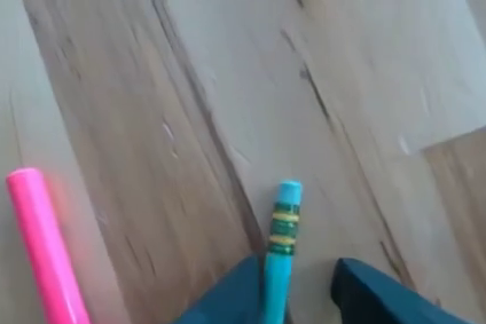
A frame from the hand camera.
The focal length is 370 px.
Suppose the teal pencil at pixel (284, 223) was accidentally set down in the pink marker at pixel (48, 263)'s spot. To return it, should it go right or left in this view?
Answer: Right
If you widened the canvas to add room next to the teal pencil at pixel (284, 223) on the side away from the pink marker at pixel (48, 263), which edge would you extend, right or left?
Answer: Right
